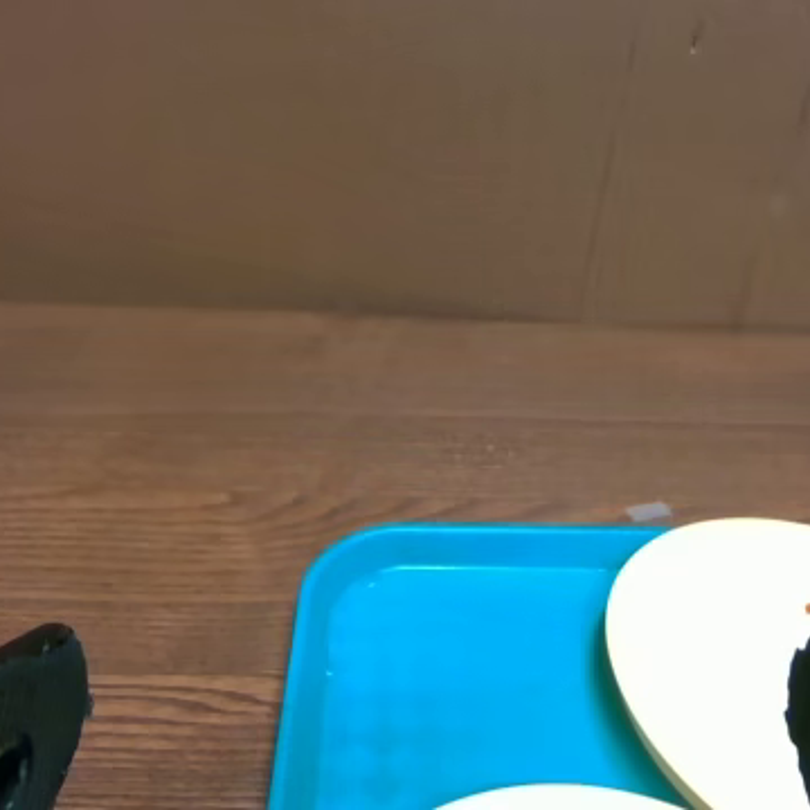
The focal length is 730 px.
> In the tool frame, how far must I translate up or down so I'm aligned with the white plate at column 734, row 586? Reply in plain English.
For the arm to point straight at the white plate at column 734, row 586, its up/down shift in the end effector's frame is 15.2 centimeters down.
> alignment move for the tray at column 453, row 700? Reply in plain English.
Approximately 0.6 centimeters to the right and 15.5 centimeters down.
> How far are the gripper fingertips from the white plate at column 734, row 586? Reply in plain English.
It measures 28.5 centimeters.
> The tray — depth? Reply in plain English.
That's 28.3 centimeters.
